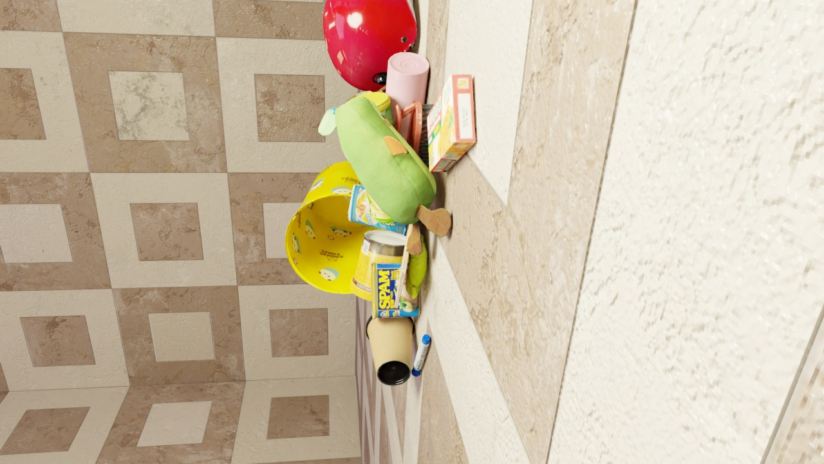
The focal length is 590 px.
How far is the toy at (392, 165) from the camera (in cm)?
83.0
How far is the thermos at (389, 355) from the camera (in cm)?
107.3
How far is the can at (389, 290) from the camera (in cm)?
106.1
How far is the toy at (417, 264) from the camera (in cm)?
97.1
